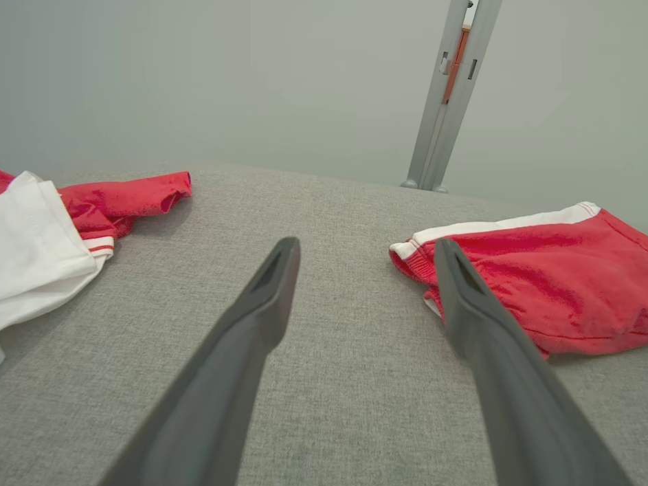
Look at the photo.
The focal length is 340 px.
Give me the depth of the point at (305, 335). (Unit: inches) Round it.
The range from the camera to the point at (305, 335) is 9 inches.
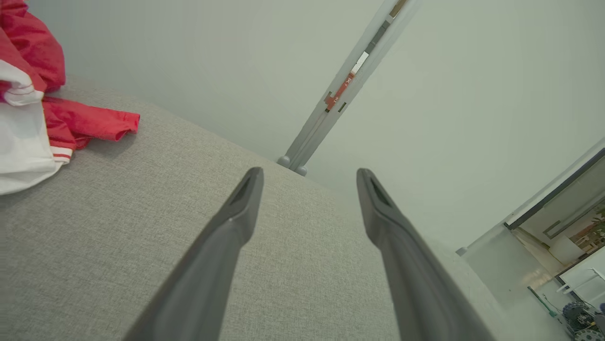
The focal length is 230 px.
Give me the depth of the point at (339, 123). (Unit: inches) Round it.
The range from the camera to the point at (339, 123) is 30 inches.
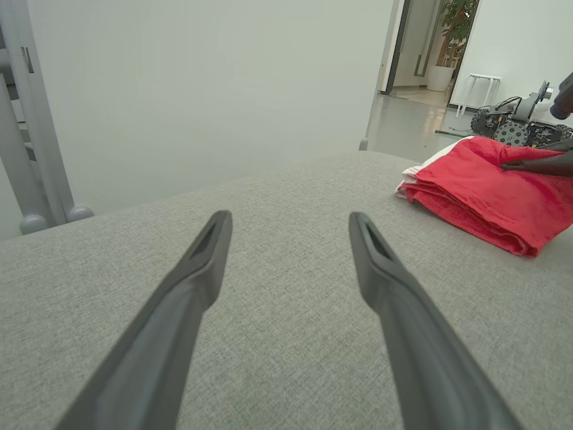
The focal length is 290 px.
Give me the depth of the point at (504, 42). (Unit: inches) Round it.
The range from the camera to the point at (504, 42) is 123 inches.
